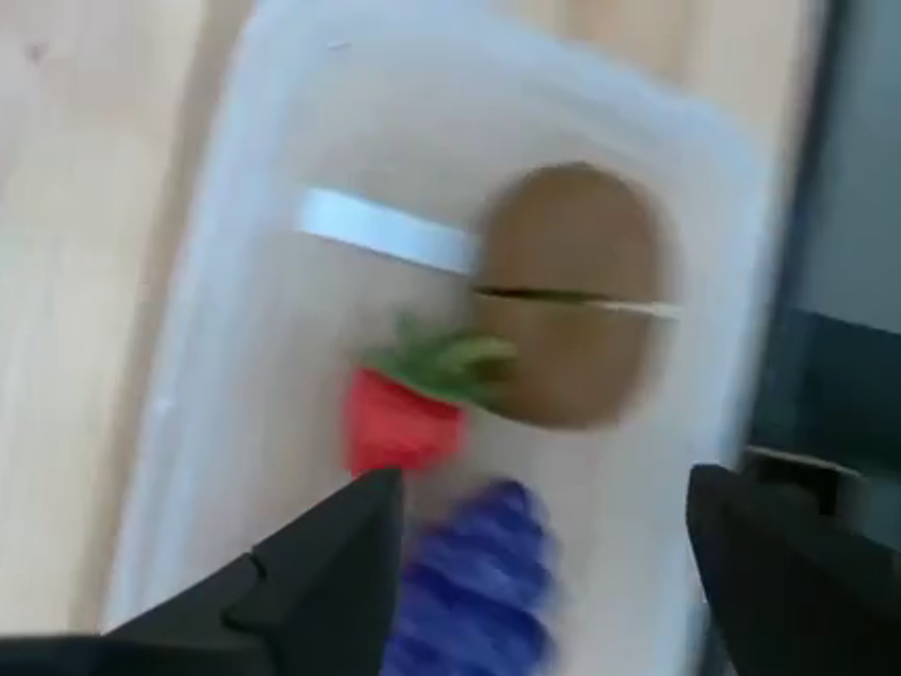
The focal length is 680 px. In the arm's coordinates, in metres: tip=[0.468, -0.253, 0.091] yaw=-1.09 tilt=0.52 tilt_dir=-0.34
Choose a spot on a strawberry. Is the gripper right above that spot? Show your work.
Strawberry: pixel (417, 384)
Going straight down, the gripper lands at: (436, 461)
Offset right in the picture ~ -0.006 m
Offset up in the picture ~ 0.019 m
Picture right, in the arm's axes = (cos(yaw), sin(yaw)) = (cos(-1.09), sin(-1.09)) = (0.462, -0.887)
Picture up, in the arm's axes = (-sin(yaw), cos(yaw)) = (0.887, 0.462)
Move = offset right * picture right + offset up * picture up = -0.006 * (0.462, -0.887) + 0.019 * (0.887, 0.462) = (0.014, 0.014) m
New position = tip + move = (0.468, -0.253) + (0.014, 0.014) = (0.482, -0.239) m
Length of the move = sqrt(0.014**2 + 0.014**2) = 0.01980 m
Lined up (within 0.02 m)? 0.01980 < 0.02, so yes
